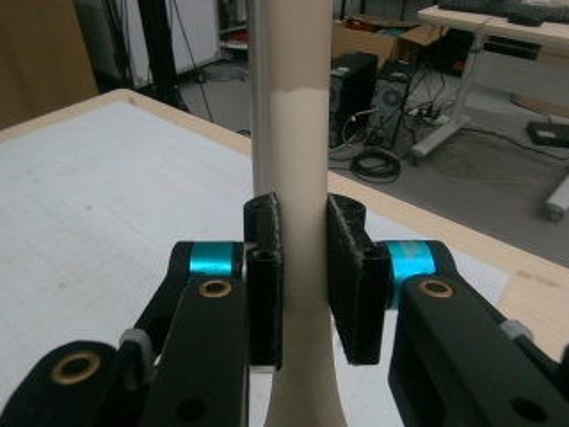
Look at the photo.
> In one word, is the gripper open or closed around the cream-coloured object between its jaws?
Closed
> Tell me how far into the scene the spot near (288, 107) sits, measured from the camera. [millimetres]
88
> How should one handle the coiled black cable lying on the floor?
Lift the whole coil gently, without pulling on any connected ends or allowing it to tangle.
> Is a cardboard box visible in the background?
Yes, it is.
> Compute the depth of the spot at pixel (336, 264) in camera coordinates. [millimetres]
94
